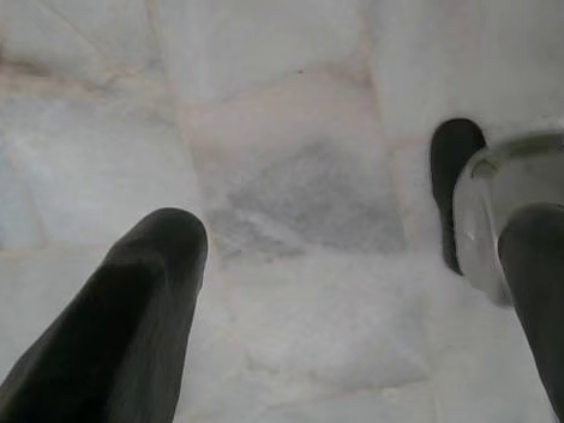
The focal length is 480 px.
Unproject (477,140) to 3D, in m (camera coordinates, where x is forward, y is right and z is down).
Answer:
(0.559, 0.232, -0.084)

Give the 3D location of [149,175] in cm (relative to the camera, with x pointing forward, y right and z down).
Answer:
(63.0, -16.7, -4.5)

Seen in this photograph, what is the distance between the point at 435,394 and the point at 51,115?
2.025 feet

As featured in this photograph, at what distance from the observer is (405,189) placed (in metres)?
0.590

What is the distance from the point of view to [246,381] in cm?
65.5

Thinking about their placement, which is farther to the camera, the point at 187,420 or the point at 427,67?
the point at 187,420

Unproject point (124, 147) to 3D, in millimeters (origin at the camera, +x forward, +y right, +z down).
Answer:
(632, -199, -80)

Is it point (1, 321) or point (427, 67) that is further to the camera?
point (1, 321)

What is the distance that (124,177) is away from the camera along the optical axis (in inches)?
25.02

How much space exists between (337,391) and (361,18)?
1.561 ft

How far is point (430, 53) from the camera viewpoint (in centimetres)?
56.4

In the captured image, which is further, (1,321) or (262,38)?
(1,321)

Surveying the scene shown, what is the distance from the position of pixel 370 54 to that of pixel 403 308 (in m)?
0.320

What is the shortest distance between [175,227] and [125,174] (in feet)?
1.872

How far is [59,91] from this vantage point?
0.634 m

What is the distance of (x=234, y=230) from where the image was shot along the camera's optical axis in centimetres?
62.4

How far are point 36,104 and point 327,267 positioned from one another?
42.6cm

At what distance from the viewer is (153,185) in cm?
63.0

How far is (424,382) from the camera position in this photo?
62.4 centimetres

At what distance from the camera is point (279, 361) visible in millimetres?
645

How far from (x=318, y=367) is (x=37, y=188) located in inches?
17.21
